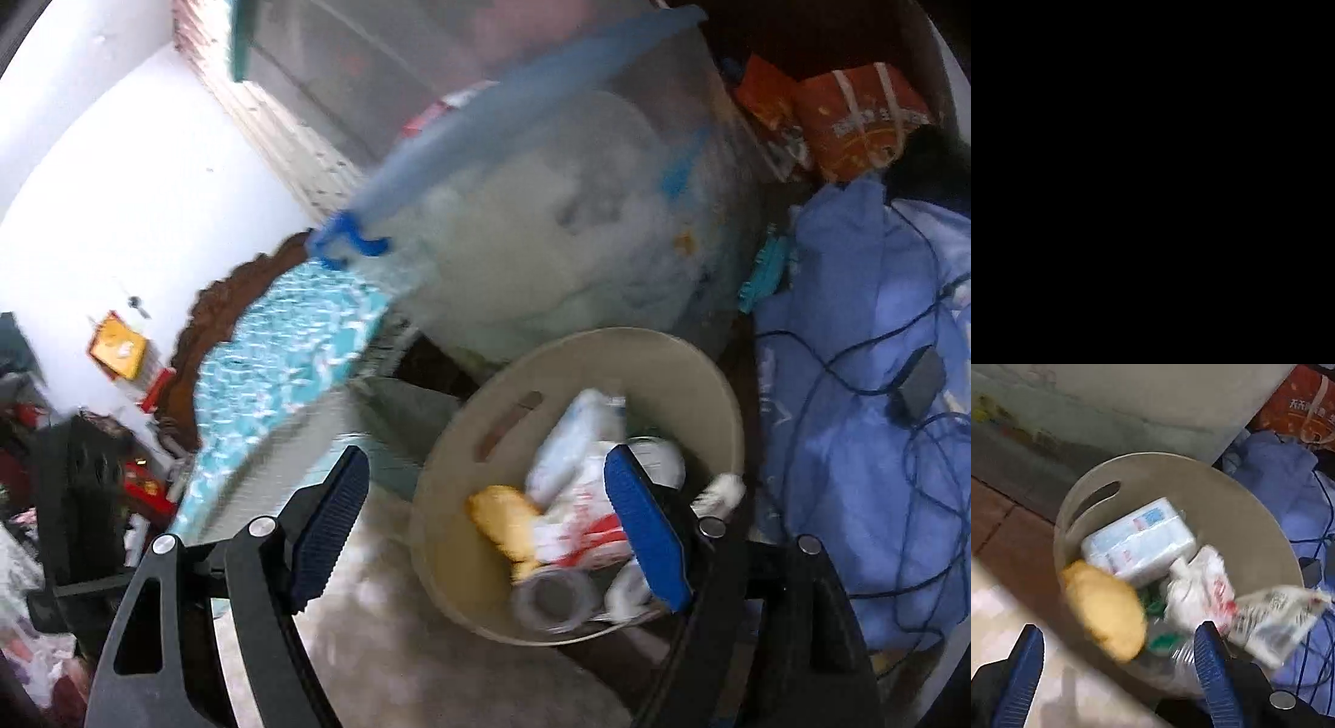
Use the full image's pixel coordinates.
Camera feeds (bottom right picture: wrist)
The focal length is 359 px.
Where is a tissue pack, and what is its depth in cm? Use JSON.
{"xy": [1140, 540], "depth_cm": 30.6}
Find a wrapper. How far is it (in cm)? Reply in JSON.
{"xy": [1277, 617], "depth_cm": 25.1}
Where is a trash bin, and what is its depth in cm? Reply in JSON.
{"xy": [1254, 529], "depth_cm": 31.8}
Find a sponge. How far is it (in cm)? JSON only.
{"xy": [1108, 611], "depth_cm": 24.9}
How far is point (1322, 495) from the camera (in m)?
0.63
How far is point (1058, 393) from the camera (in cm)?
30.3
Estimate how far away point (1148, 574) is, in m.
0.30
